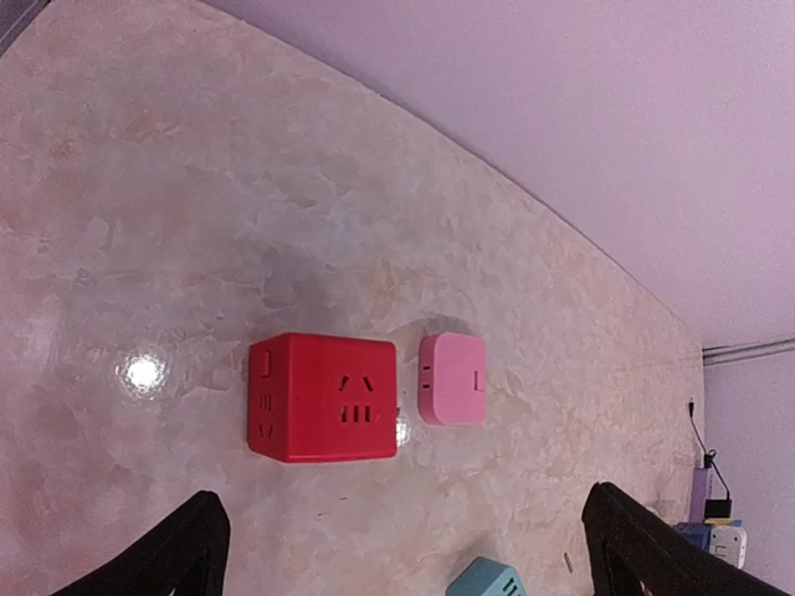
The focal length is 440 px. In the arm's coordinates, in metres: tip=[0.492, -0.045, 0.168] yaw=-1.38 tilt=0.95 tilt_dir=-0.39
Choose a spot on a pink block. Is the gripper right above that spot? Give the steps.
Pink block: pixel (451, 391)
Spot straight below the gripper: (229, 463)
Gap right in the picture: about 0.147 m
Gap up in the picture: about 0.044 m
Picture right, in the arm's axes = (cos(yaw), sin(yaw)) = (cos(-1.38), sin(-1.38)) = (0.190, -0.982)
Picture up, in the arm's axes = (-sin(yaw), cos(yaw)) = (0.982, 0.190)
Move = gap right * picture right + gap up * picture up = 0.147 * (0.190, -0.982) + 0.044 * (0.982, 0.190) = (0.071, -0.136) m
New position = tip + move = (0.492, -0.045) + (0.071, -0.136) = (0.563, -0.181) m
Length of the move = sqrt(0.071^2 + (-0.136)^2) = 0.153 m
Lined up (within 0.02 m)? 0.153 >= 0.02, so no
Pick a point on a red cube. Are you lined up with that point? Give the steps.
Red cube: pixel (321, 390)
Spot straight below the gripper: (229, 463)
Gap right in the picture: about 0.026 m
Gap up in the picture: about 0.038 m
Picture right, in the arm's axes = (cos(yaw), sin(yaw)) = (cos(-1.38), sin(-1.38)) = (0.190, -0.982)
Picture up, in the arm's axes = (-sin(yaw), cos(yaw)) = (0.982, 0.190)
Move = gap right * picture right + gap up * picture up = 0.026 * (0.190, -0.982) + 0.038 * (0.982, 0.190) = (0.042, -0.018) m
New position = tip + move = (0.492, -0.045) + (0.042, -0.018) = (0.534, -0.063) m
Length of the move = sqrt(0.042^2 + (-0.018)^2) = 0.046 m
Lined up (within 0.02 m)? 0.046 >= 0.02, so no
